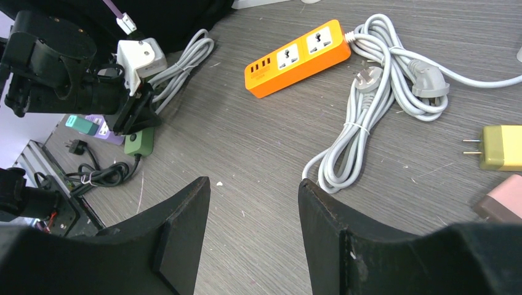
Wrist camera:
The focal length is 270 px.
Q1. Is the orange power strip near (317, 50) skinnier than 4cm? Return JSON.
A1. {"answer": false}

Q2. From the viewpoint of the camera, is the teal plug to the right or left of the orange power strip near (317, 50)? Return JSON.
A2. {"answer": "left"}

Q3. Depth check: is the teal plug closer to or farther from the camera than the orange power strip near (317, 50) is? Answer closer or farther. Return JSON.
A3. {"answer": "farther"}

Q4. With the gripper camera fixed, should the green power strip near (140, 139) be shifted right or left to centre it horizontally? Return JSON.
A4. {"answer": "right"}

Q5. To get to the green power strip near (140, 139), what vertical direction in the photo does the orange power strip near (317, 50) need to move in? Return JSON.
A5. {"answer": "down"}

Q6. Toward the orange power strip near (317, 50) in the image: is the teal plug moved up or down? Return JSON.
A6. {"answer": "up"}

